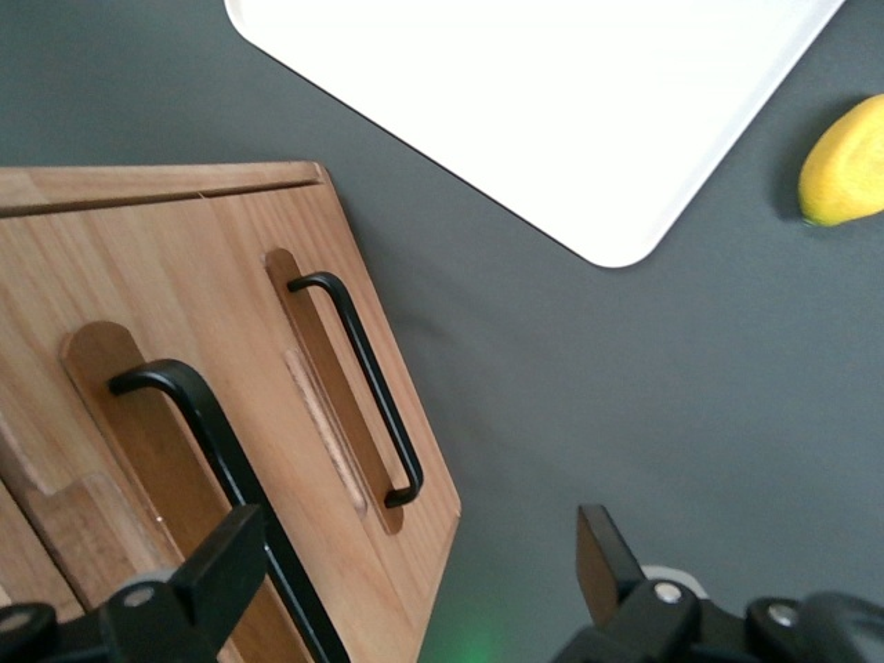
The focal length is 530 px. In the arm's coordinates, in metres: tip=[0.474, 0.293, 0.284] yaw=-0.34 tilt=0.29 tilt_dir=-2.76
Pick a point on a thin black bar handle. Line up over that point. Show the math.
Thin black bar handle: pixel (401, 496)
Where the gripper would land: (517, 283)
Gap right in the image ≈ -0.065 m
Gap up in the image ≈ -0.120 m
Image right, in the arm's axes = (cos(yaw), sin(yaw)) = (cos(-0.34), sin(-0.34)) = (0.943, -0.333)
Image up, in the arm's axes = (-sin(yaw), cos(yaw)) = (0.333, 0.943)
Move = gap right × image right + gap up × image up = -0.065 × (0.943, -0.333) + (-0.120) × (0.333, 0.943) = (-0.101, -0.092) m
Target = tip + move = (0.474, 0.293) + (-0.101, -0.092) = (0.373, 0.201) m
Distance to move = √((-0.101)² + (-0.092)²) = 0.137 m
Lined up already (within 0.02 m)? 0.137 ≥ 0.02, so no
